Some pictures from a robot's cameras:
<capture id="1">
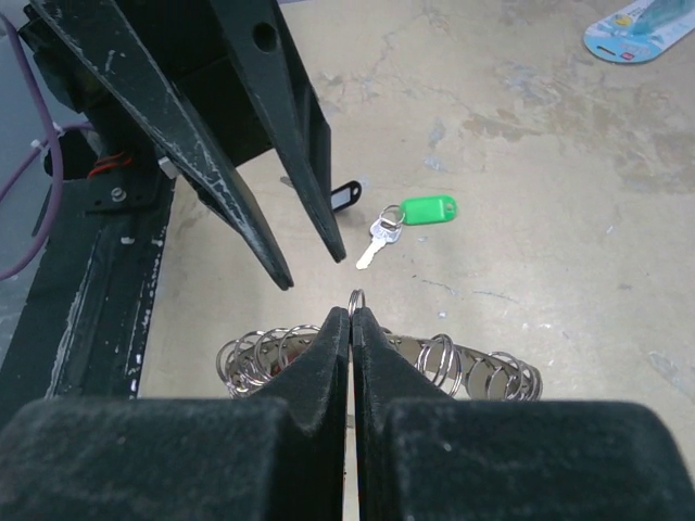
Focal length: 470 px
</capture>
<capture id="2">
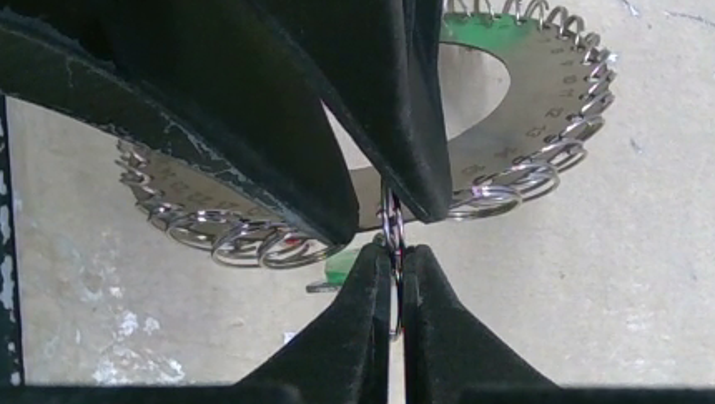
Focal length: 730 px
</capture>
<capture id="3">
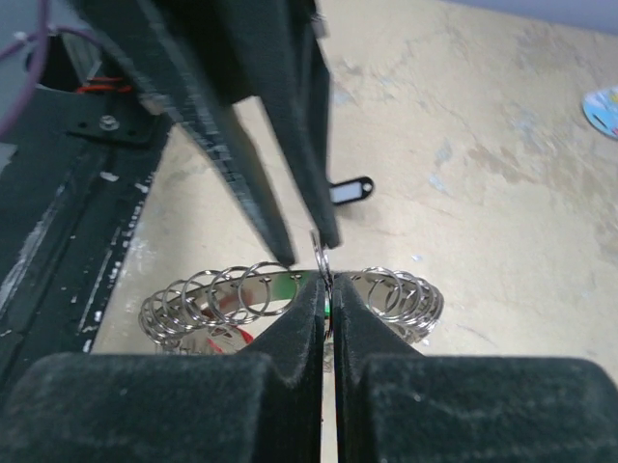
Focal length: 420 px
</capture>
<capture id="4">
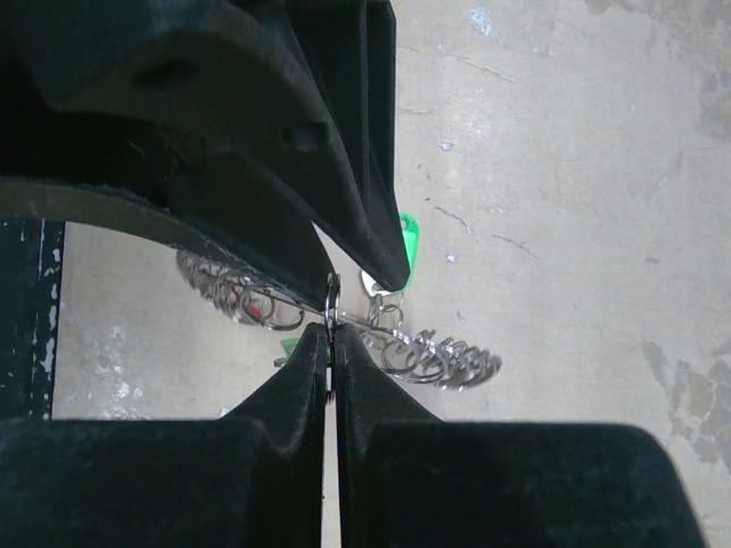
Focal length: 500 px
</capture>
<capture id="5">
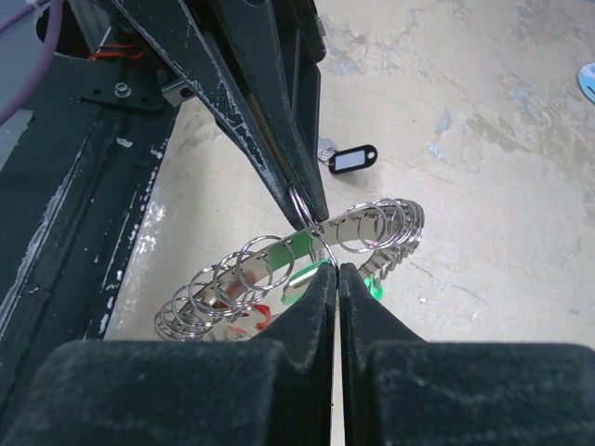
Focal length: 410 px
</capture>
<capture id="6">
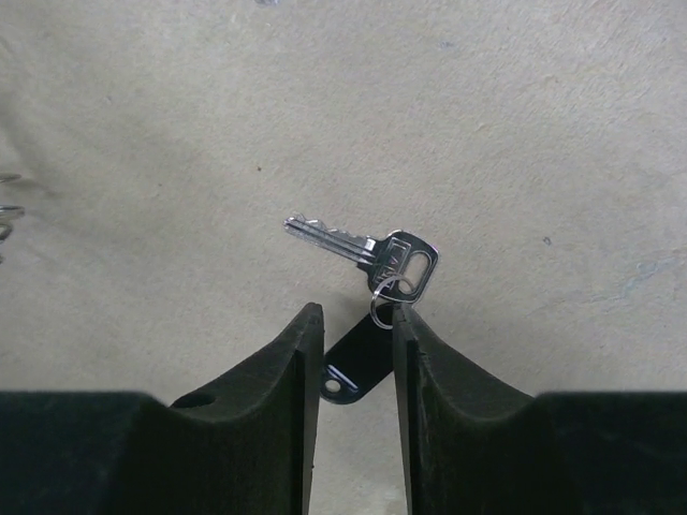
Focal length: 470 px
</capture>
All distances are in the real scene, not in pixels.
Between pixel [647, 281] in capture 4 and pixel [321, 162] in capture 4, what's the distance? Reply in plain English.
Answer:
The distance is about 30.7 centimeters.
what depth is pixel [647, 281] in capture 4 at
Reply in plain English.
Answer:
The camera is 33.3 centimeters from pixel [647, 281] in capture 4.
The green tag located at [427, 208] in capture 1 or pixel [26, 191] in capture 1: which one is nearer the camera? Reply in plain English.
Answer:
The green tag located at [427, 208] in capture 1 sits closer.
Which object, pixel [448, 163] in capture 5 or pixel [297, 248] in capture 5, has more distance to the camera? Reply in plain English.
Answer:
Farther: pixel [448, 163] in capture 5
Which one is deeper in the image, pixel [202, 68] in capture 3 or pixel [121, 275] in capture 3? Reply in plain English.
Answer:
pixel [121, 275] in capture 3
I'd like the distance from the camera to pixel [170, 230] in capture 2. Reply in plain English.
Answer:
About 17.4 centimeters.
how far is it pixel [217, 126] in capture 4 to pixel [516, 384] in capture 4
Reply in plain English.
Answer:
My estimate is 27.9 centimeters.
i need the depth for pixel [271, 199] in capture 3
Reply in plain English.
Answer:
13.6 centimeters, roughly.
